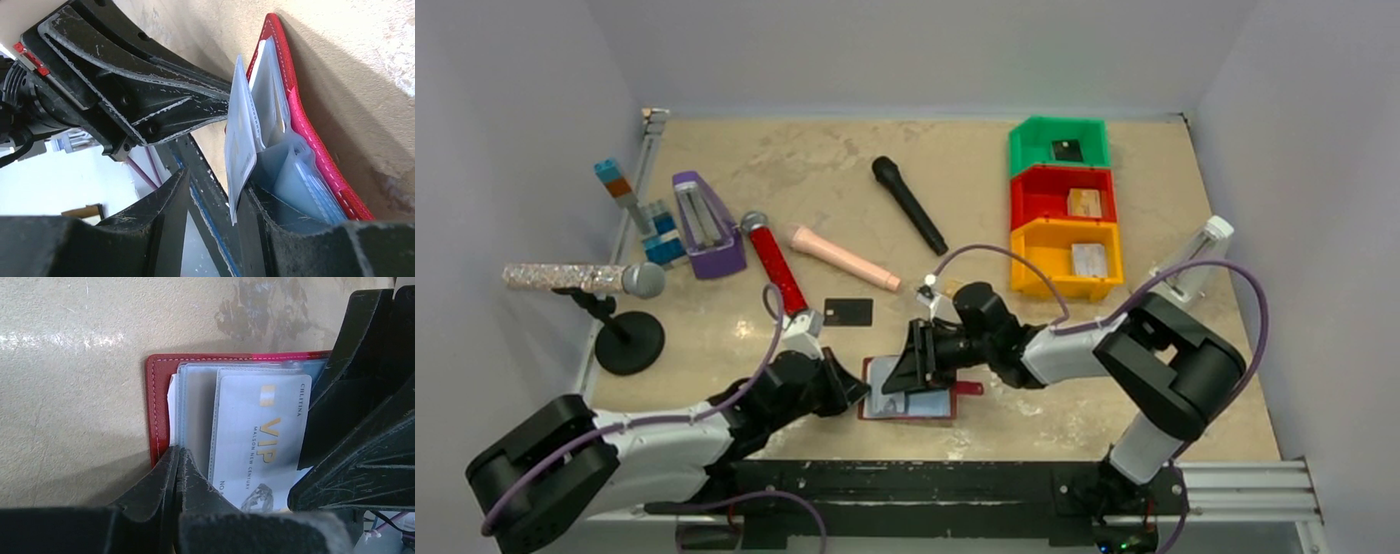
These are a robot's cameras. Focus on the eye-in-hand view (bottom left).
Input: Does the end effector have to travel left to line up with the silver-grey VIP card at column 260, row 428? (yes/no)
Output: no
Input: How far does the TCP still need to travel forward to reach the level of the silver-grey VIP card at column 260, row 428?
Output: 0.010 m
